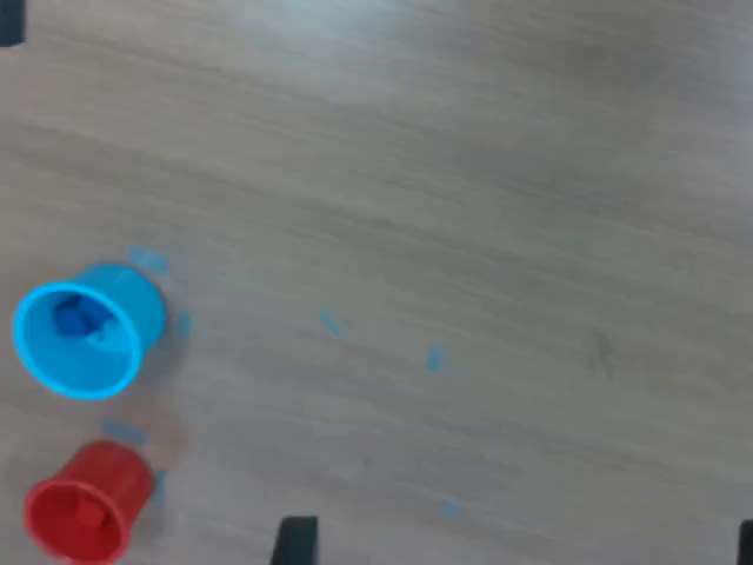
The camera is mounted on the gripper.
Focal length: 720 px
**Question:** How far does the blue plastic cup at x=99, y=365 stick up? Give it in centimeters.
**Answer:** ~7.2 centimeters

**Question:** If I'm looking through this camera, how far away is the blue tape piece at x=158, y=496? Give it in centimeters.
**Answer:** ~69.1 centimeters

